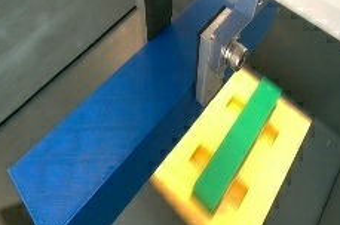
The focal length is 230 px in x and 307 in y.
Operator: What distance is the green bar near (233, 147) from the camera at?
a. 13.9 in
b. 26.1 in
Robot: a. 13.9 in
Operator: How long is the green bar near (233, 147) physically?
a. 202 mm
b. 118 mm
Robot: a. 202 mm
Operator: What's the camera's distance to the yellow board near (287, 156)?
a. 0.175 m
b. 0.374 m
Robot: b. 0.374 m
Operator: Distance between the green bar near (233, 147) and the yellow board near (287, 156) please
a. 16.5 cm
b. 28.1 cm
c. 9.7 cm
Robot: c. 9.7 cm
